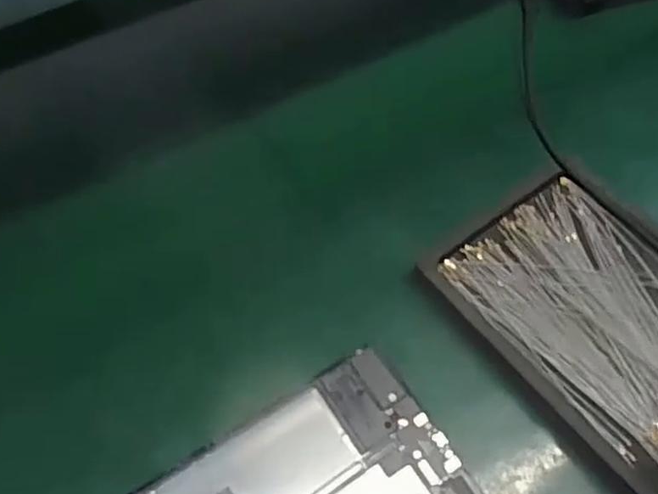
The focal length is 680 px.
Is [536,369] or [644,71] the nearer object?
[536,369]

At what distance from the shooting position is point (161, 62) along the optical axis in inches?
27.28

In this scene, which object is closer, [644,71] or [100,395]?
[100,395]

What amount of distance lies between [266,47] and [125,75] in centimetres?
15.1

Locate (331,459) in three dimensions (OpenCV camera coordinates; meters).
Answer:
(0.003, 0.121, 0.389)

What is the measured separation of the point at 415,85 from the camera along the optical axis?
21.92 inches

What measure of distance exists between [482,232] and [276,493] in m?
0.22

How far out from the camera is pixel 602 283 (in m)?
0.45

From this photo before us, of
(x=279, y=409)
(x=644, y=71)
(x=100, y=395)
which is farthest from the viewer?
(x=644, y=71)

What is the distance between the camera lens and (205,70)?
0.72m

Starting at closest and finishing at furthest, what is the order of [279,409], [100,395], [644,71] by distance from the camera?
1. [279,409]
2. [100,395]
3. [644,71]

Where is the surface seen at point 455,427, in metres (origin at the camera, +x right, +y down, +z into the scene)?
(0.080, 0.111, 0.416)

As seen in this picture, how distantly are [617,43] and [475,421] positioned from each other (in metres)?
0.39

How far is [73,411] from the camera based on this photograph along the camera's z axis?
474 millimetres

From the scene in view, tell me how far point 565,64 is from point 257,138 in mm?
301

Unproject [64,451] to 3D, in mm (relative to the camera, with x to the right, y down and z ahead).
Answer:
(-169, 132, 456)

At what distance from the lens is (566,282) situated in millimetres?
451

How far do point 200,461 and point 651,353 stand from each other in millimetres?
286

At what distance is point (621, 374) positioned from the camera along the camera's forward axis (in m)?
0.41

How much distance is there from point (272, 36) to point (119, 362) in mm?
401

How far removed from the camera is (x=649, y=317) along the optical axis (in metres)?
0.44

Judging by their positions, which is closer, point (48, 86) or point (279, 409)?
point (279, 409)

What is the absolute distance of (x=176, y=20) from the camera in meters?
0.69
